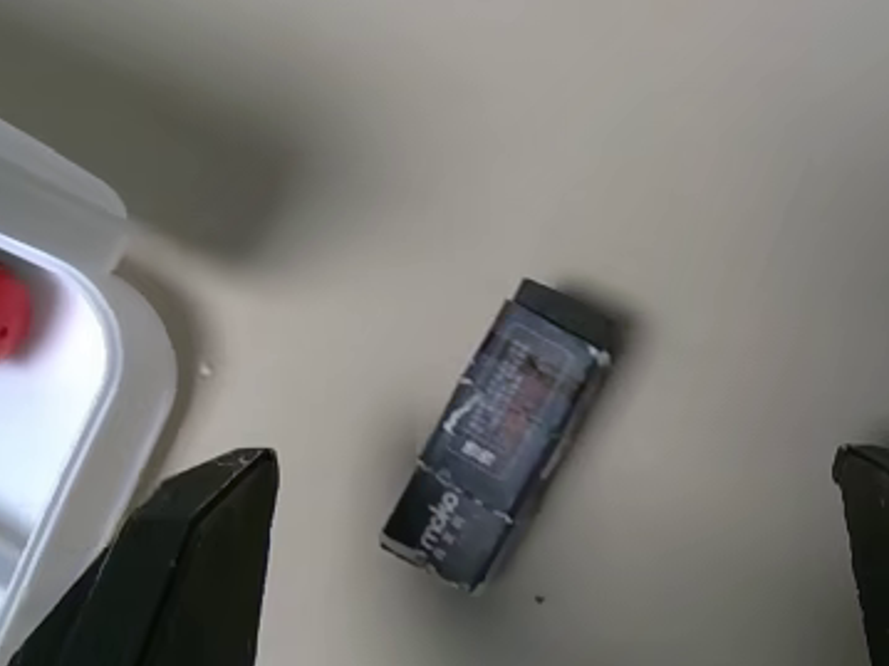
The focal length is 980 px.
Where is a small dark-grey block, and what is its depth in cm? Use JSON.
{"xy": [501, 439], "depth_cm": 13.3}
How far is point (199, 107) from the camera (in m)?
0.16
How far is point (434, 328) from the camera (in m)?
0.15
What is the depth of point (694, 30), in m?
0.14
